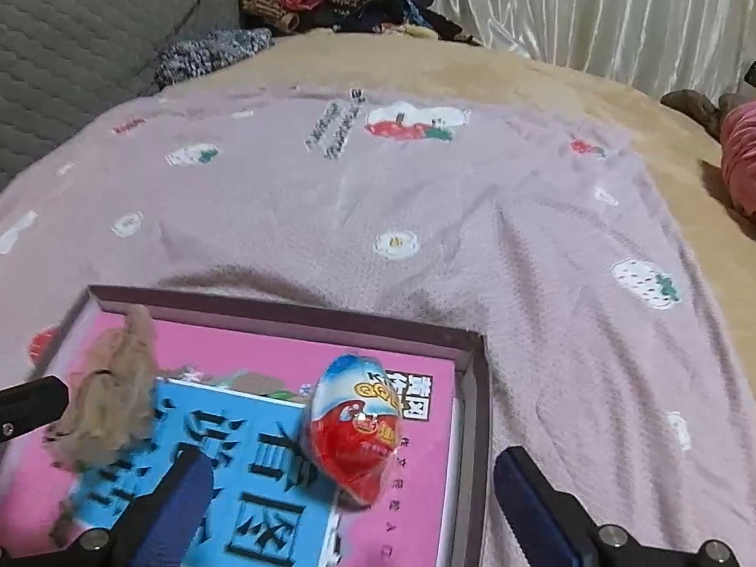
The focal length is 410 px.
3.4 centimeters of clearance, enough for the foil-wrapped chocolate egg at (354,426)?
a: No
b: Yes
a
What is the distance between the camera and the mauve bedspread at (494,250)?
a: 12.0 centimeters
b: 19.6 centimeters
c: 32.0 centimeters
c
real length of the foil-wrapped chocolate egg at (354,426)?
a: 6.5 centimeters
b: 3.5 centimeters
a
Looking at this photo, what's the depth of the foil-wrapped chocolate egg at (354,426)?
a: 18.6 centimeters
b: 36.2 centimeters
a
